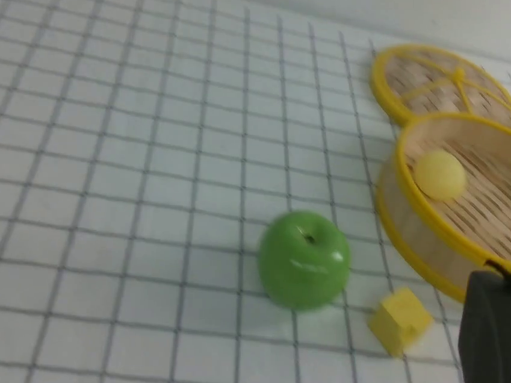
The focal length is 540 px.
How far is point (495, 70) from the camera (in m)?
0.92
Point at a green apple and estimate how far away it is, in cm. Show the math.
Position in the image: (303, 259)
Edges: (304, 211), (304, 309)
Apparent span = 309 - 211 = 98 px
Physical span ≈ 8.1 cm
Depth = focal length * physical span / apparent span = 540 * 8.1 / 98 = 44.6 cm
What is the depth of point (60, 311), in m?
0.42
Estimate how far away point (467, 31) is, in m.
0.89
